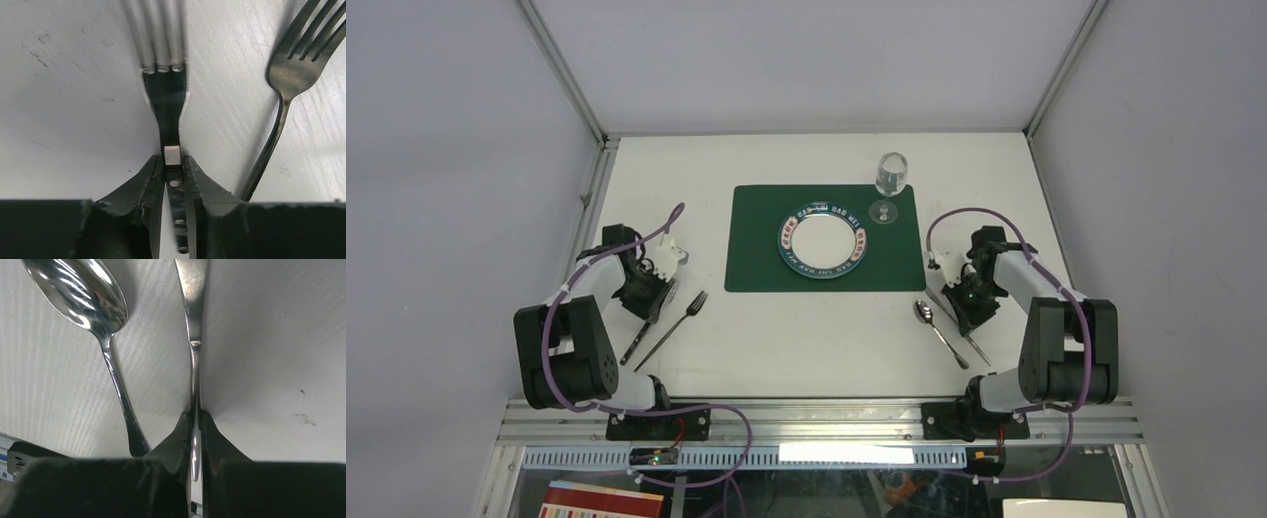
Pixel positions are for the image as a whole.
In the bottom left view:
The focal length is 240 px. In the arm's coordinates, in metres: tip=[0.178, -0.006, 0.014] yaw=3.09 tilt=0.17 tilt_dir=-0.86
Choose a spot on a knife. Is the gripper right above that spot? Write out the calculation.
Knife: at (192, 298)
Spot straight below the gripper: (197, 413)
Offset right in the picture ≈ -0.002 m
Offset up in the picture ≈ 0.075 m
Picture right, in the arm's axes = (cos(yaw), sin(yaw)) = (cos(3.09), sin(3.09)) = (-0.999, 0.052)
Picture up, in the arm's axes = (-sin(yaw), cos(yaw)) = (-0.052, -0.999)
Move = offset right × picture right + offset up × picture up = -0.002 × (-0.999, 0.052) + 0.075 × (-0.052, -0.999) = (-0.002, -0.075) m
New position = tip + move = (0.178, -0.006) + (-0.002, -0.075) = (0.176, -0.081) m
Length of the move = √((-0.002)² + (-0.075)²) = 0.075 m
Lined up (within 0.02 m)? 0.075 ≥ 0.02, so no
